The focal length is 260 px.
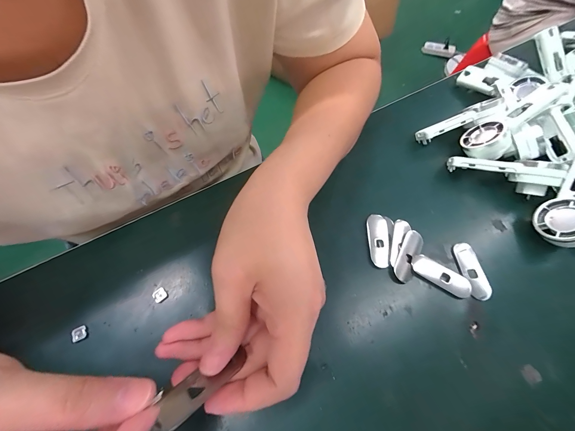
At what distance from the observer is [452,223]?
0.253 meters

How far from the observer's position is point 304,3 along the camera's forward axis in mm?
193

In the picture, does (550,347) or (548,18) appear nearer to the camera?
(550,347)

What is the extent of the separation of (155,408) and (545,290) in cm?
30.0

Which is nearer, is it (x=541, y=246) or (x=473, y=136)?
(x=541, y=246)

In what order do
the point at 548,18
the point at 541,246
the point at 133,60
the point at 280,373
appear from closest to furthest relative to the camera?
the point at 280,373 → the point at 133,60 → the point at 541,246 → the point at 548,18

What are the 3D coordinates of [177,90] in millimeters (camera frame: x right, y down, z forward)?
(-84, -95, 198)

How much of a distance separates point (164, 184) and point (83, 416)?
0.643ft

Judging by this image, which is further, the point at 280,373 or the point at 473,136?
the point at 473,136

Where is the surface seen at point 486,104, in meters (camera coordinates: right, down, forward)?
(0.216, -0.120, 0.281)

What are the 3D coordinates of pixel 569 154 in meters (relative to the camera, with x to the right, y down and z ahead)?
(0.266, -0.058, 0.244)

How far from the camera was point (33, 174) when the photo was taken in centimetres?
18.4

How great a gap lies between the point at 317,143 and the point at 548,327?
238 millimetres

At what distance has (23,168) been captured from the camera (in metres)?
0.178

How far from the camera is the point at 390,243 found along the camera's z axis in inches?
9.43

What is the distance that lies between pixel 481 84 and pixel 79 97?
40.6 cm

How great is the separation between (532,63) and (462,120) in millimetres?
120

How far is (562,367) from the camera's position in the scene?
195 millimetres

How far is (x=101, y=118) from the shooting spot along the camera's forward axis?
173 mm

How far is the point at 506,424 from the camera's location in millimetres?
178

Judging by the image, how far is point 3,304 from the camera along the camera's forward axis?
0.233 meters

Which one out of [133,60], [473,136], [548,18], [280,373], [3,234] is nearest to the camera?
[280,373]
